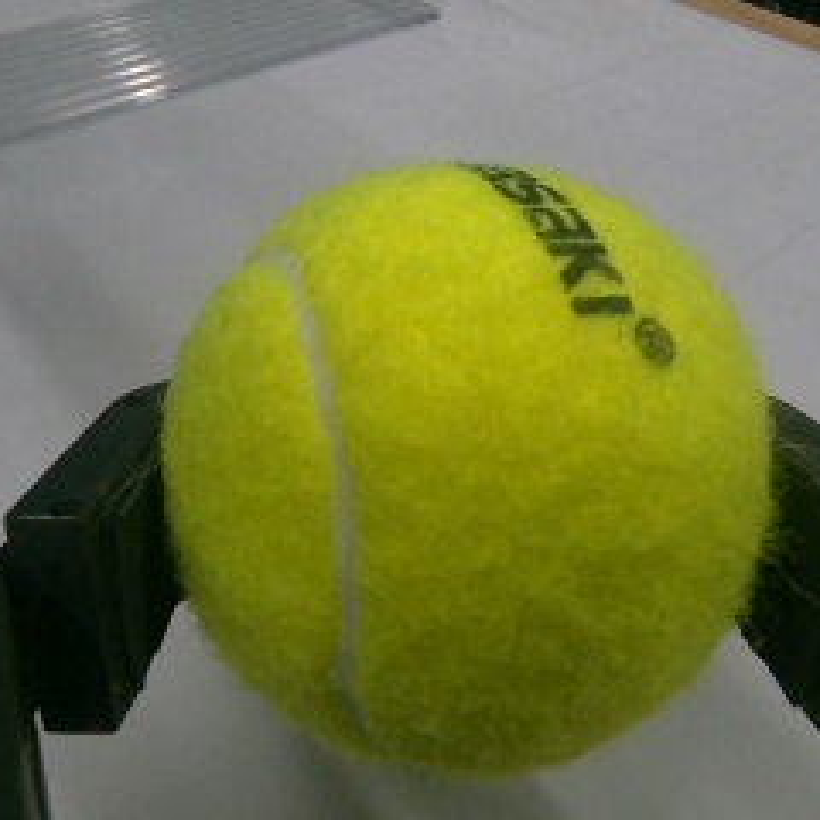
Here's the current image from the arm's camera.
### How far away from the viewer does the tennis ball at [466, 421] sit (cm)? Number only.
4.9

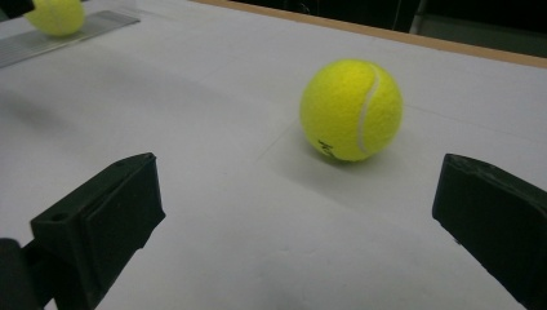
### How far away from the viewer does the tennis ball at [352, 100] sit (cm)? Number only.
15.7

